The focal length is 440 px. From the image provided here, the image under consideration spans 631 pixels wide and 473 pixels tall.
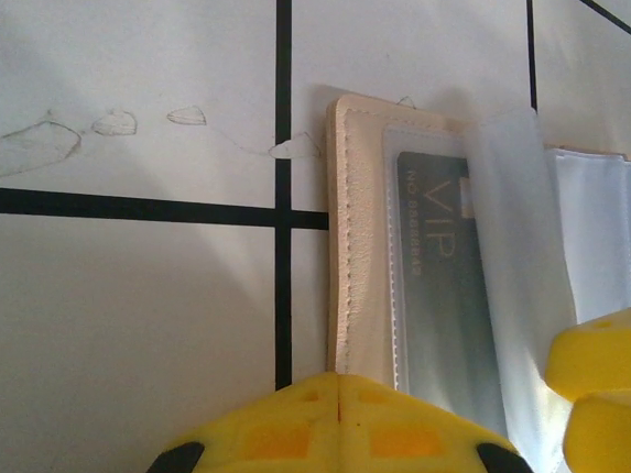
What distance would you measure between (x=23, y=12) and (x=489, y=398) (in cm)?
12.9

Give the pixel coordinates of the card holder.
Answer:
(349, 248)

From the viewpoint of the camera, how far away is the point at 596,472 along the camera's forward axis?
0.072 meters

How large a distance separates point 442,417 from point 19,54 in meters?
0.090

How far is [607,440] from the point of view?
7.1 centimetres

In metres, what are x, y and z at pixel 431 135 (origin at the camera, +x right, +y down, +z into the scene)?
(0.030, -0.026, 0.113)

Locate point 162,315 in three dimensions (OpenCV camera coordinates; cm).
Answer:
(-2.8, 1.4, 7.9)

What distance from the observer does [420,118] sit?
0.368 feet

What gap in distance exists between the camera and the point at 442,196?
0.362 ft

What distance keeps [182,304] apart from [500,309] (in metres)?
0.079

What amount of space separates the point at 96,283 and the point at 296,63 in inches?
2.44

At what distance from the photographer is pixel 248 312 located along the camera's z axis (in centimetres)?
8.8

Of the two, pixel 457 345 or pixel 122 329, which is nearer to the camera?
pixel 122 329

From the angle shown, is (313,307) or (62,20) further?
(313,307)

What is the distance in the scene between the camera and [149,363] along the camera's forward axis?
0.253 feet

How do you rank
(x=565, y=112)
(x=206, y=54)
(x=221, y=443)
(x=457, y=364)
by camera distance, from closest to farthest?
(x=221, y=443) < (x=206, y=54) < (x=457, y=364) < (x=565, y=112)

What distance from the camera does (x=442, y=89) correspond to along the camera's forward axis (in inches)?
4.88

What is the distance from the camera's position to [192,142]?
0.275 feet
